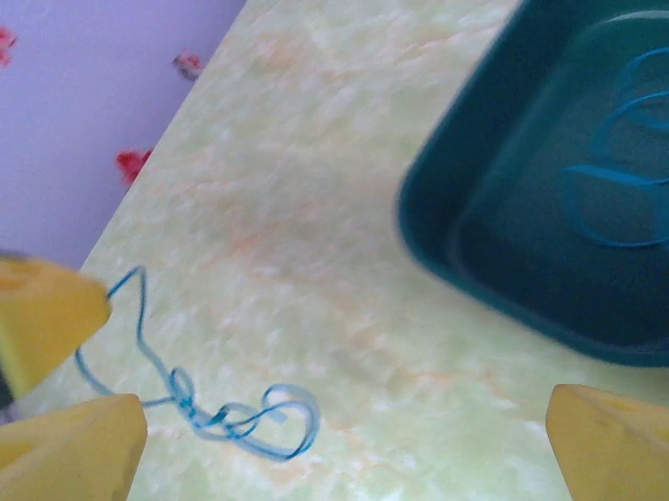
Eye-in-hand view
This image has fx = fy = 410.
> Of the surface at (95, 395) and the surface at (63, 39), which is a longer way from the camera?
A) the surface at (95, 395)
B) the surface at (63, 39)
B) the surface at (63, 39)
> Along the viewing direction, how far away is the surface at (486, 247)?
A) 6 inches
B) 10 inches
B) 10 inches
> In this image, is the surface at (100, 122) over 30 inches away from the camera?
A) No
B) Yes
A) No
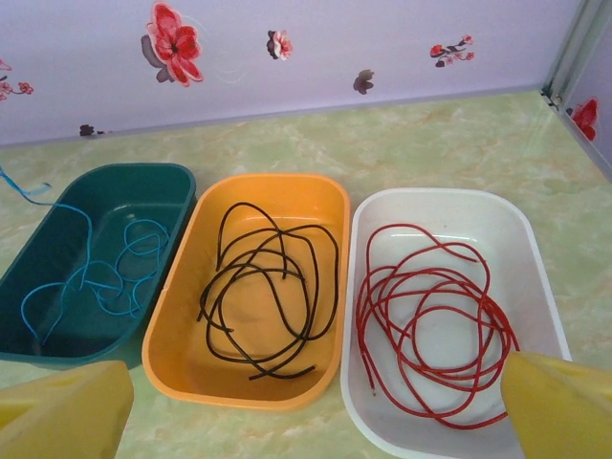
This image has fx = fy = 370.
> Of the surface at (521, 179) and the surface at (563, 120), which is a longer way from the camera?
A) the surface at (563, 120)
B) the surface at (521, 179)
A) the surface at (563, 120)
> Along the viewing direction, how far away is the surface at (273, 241)?
A) 17 inches
B) 4 inches
C) 36 inches
D) 8 inches
A) 17 inches
> In this image, is the surface at (116, 179) over 30 inches away from the camera?
A) No
B) Yes
A) No
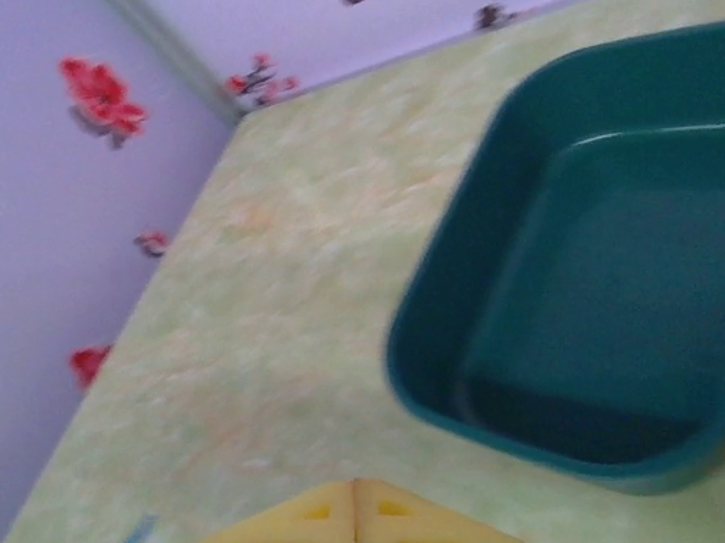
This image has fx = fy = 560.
> Of the surface at (696, 441) and the surface at (49, 357), which is a longer way from the camera?
A) the surface at (696, 441)
B) the surface at (49, 357)
B) the surface at (49, 357)
> Along the viewing direction, how far away is the surface at (196, 461)?
A) 35 inches
B) 17 inches
B) 17 inches
> In this image, is the surface at (459, 444) over 30 inches away from the camera?
A) Yes
B) No
B) No
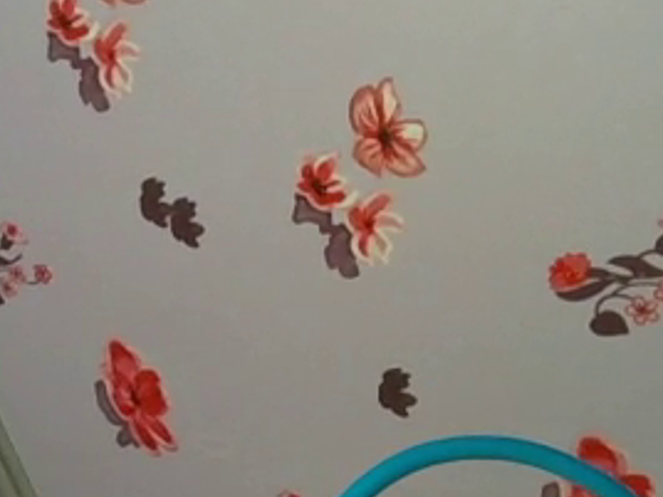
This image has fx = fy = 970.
> Of the surface at (283, 433) and the surface at (649, 196), which is a longer way from the camera?
A) the surface at (649, 196)
B) the surface at (283, 433)
B) the surface at (283, 433)
> Along the viewing direction, how far away is the surface at (194, 1)?
A) 10 inches
B) 6 inches
C) 28 inches
D) 16 inches
C) 28 inches
> In this image, is the surface at (582, 77) over 10 inches away from the camera?
A) No
B) Yes
B) Yes
